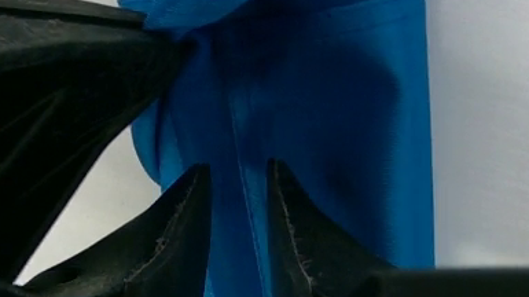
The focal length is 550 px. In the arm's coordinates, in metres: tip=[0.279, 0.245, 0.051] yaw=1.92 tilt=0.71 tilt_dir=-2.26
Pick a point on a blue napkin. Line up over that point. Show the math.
Blue napkin: pixel (301, 17)
Where the gripper would land: (248, 165)
Offset right in the picture ≈ 0.016 m
Offset up in the picture ≈ 0.043 m
Picture right, in the arm's axes = (cos(yaw), sin(yaw)) = (cos(1.92), sin(1.92)) = (-0.342, 0.940)
Picture up, in the arm's axes = (-sin(yaw), cos(yaw)) = (-0.940, -0.342)
Move = offset right * picture right + offset up * picture up = 0.016 * (-0.342, 0.940) + 0.043 * (-0.940, -0.342) = (-0.046, 0.000) m
New position = tip + move = (0.279, 0.245) + (-0.046, 0.000) = (0.233, 0.245) m
Length of the move = sqrt((-0.046)^2 + 0.000^2) = 0.046 m
Lined up already (within 0.02 m)? 0.046 >= 0.02, so no
